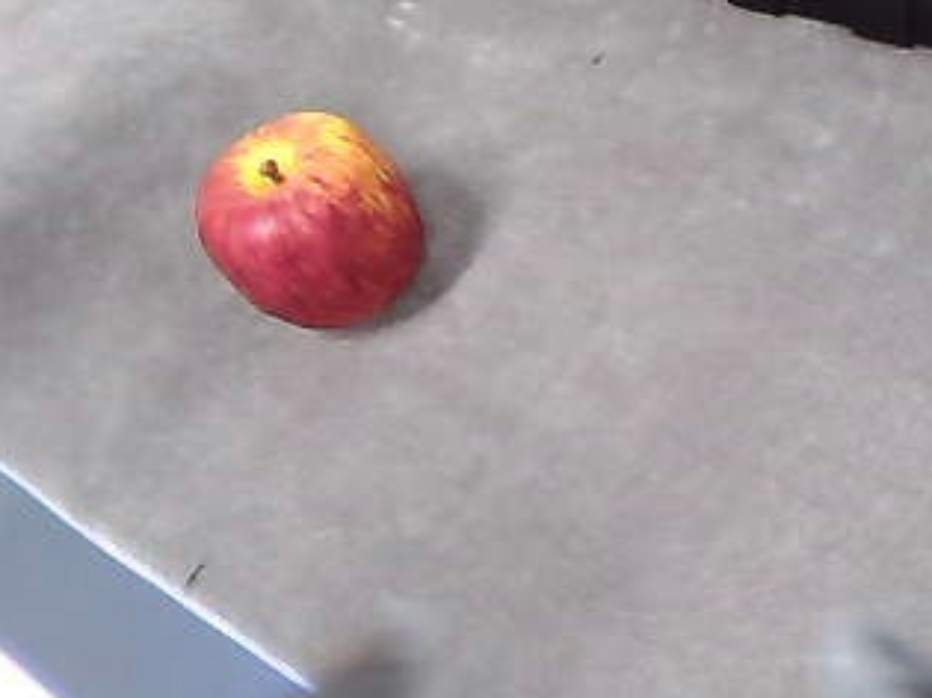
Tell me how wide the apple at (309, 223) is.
7.7 cm

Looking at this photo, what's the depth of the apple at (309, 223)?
44.7 cm

